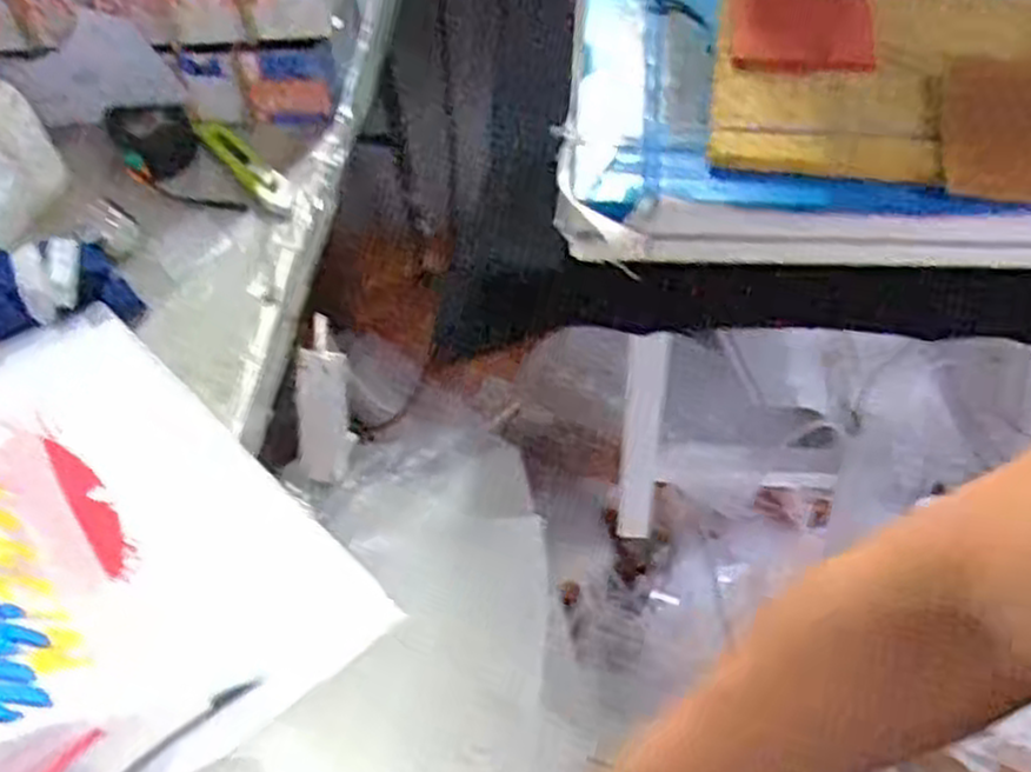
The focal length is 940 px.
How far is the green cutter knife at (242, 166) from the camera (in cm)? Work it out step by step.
Edge pixels: (196, 120), (288, 212)
Actual size across the line of sight ≈ 12.2 cm
Apparent size = √((288 − 196)² + (212 − 120)²) = 130 px
Depth = focal length × actual size ÷ apparent size = 940 × 12.2 ÷ 130 = 88.2 cm
